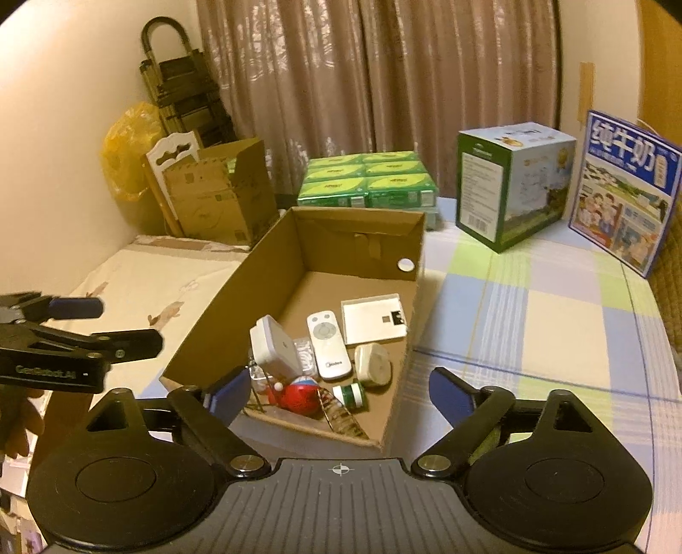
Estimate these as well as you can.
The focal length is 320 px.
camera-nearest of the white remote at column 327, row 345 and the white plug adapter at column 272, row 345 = The white plug adapter
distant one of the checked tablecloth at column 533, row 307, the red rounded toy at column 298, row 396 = The checked tablecloth
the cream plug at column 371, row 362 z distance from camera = 36 cm
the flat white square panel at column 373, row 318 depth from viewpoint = 46 cm
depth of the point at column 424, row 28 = 103 cm
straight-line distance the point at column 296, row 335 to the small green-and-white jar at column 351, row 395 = 15 cm
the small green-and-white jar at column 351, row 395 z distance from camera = 35 cm
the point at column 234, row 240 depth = 130 cm
